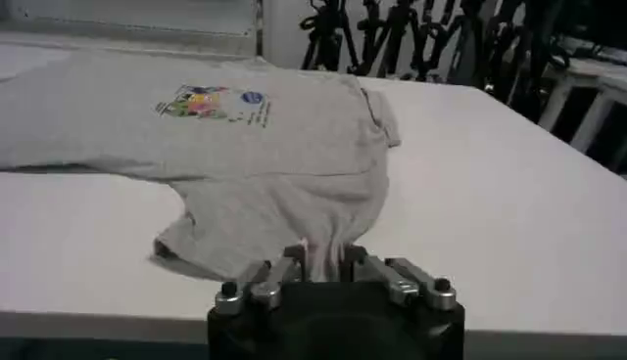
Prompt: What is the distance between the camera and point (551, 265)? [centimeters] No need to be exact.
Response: 23 centimeters.

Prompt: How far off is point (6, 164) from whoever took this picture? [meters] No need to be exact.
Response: 0.27 meters.

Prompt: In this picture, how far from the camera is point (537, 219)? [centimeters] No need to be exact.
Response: 27 centimeters.

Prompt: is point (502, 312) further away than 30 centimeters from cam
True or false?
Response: False.

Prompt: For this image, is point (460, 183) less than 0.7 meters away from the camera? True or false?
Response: True.

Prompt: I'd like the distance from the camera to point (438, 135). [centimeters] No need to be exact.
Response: 40 centimeters.

